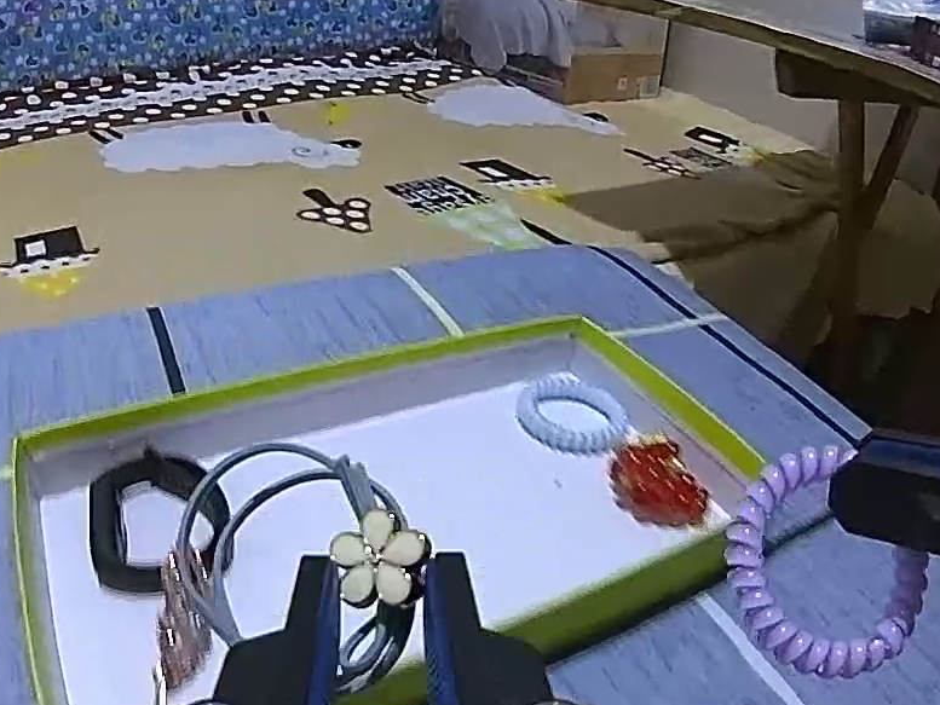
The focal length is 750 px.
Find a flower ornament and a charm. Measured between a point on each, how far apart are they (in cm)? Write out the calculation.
Flower ornament: at (372, 559), depth ≈ 12.0 cm
Charm: at (653, 489), depth ≈ 29.1 cm
Offset across the image ≈ 11.6 cm
Depth offset = 29.1 - 12.0 = 17.1 cm
Straight-line distance = √(offset across the image² + depth offset²) = √(11.6² + 17.1²) = 20.7 cm
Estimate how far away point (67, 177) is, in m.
0.854
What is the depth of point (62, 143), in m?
0.978
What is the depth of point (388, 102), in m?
1.203
